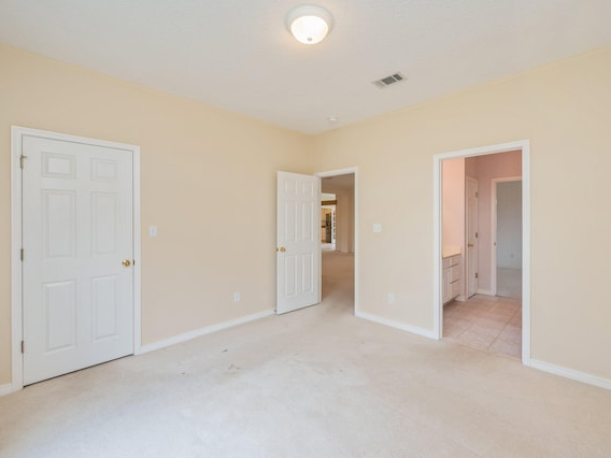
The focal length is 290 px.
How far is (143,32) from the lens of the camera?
2.14 m

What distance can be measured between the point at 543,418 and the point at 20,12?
14.4 feet

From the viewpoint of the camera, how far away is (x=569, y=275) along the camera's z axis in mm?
2411

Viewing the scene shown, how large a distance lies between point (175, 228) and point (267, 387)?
192 cm

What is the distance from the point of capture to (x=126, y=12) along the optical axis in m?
1.94

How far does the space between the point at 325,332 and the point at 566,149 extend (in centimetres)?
296

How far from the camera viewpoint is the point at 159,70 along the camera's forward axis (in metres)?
2.66

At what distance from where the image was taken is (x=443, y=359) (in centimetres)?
275

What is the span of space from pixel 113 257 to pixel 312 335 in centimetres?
222

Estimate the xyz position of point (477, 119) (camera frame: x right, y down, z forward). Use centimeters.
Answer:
(176, -112, 291)

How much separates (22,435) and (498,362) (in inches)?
144

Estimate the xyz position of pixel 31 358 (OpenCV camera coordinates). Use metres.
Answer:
(-2.23, 1.06, 2.44)

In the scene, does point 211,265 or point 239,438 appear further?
point 211,265

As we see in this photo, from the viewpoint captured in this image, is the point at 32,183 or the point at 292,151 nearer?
the point at 32,183

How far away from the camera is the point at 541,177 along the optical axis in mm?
2530

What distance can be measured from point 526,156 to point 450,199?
89.6 inches

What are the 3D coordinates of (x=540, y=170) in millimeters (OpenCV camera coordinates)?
(2107, -525, 2535)

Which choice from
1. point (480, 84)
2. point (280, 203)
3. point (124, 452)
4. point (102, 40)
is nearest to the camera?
point (124, 452)

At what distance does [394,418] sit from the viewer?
76.2 inches

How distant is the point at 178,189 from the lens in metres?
3.24

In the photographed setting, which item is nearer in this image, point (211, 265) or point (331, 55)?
point (331, 55)

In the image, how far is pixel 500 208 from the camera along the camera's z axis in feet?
26.7

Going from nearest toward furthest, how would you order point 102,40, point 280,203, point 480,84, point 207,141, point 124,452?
point 124,452
point 102,40
point 480,84
point 207,141
point 280,203
